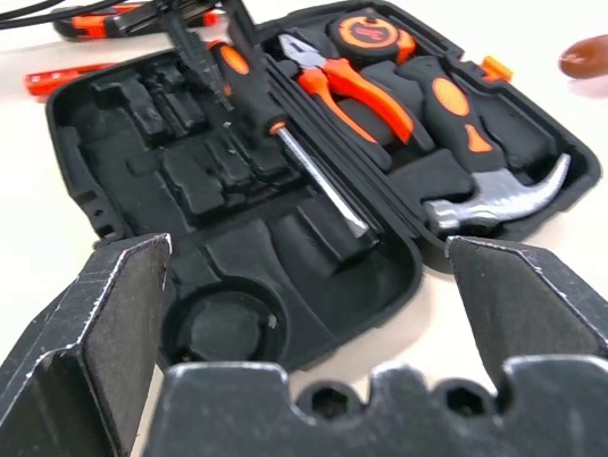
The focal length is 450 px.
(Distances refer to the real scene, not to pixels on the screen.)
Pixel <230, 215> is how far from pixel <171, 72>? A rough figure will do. ~5 inches.
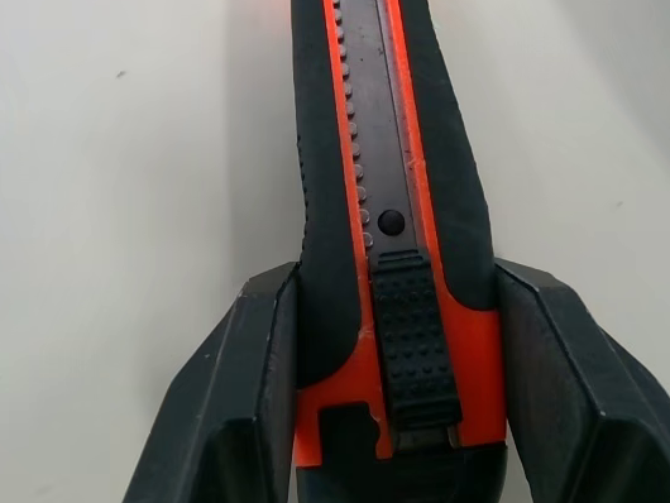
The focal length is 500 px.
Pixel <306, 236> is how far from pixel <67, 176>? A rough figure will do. ~2 inches.
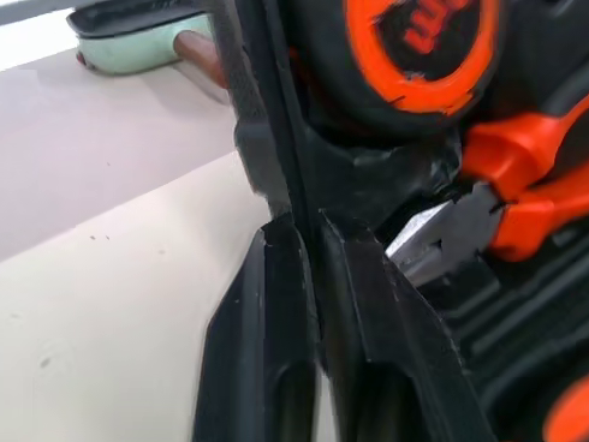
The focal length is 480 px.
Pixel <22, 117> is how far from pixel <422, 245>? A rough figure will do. ~15 inches.
